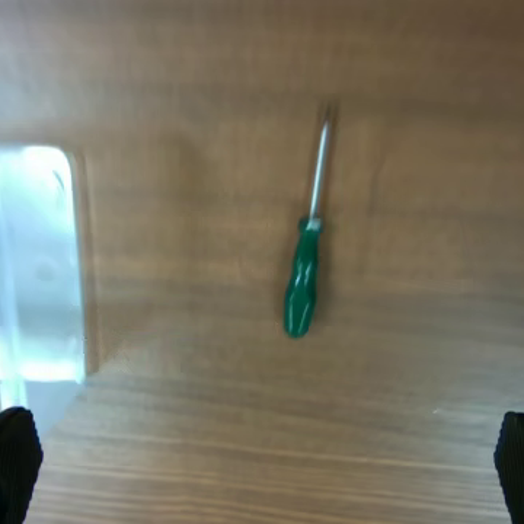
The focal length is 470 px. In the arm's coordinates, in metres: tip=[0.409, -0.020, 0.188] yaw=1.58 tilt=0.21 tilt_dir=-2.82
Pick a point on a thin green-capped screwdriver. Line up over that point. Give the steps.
Thin green-capped screwdriver: at (300, 286)
Where the gripper would land: (291, 243)
Error right in the picture: about 0.006 m
Error up in the picture: about -0.022 m
Picture right, in the arm's axes = (cos(yaw), sin(yaw)) = (cos(1.58), sin(1.58)) = (-0.009, 1.000)
Picture up, in the arm's axes = (-sin(yaw), cos(yaw)) = (-1.000, -0.009)
Move = error right * picture right + error up * picture up = 0.006 * (-0.009, 1.000) + (-0.022) * (-1.000, -0.009) = (0.022, 0.006) m
Target = tip + move = (0.409, -0.020) + (0.022, 0.006) = (0.431, -0.014) m
Distance to move = sqrt(0.022^2 + 0.006^2) = 0.023 m
Lined up to begin with (within 0.02 m)? 0.023 >= 0.02, so no
